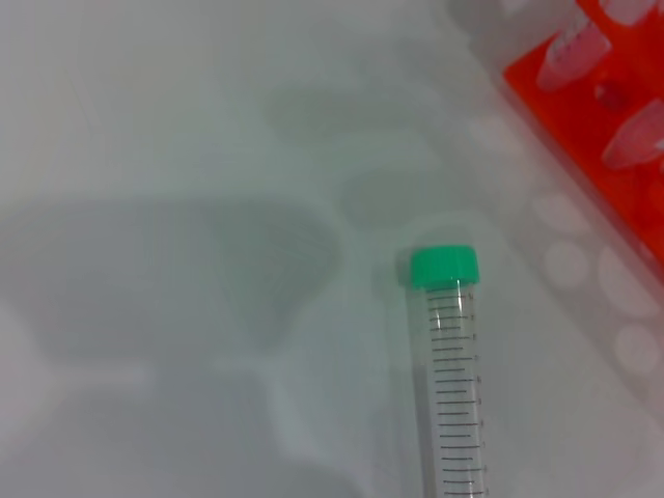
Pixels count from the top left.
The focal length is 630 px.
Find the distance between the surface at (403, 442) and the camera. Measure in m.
around 0.196 m
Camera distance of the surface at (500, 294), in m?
around 0.214 m
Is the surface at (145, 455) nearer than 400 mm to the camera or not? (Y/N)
Y
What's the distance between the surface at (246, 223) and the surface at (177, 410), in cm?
around 6.1 cm
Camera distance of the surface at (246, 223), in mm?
around 204 mm
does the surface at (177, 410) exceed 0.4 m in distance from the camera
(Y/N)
N
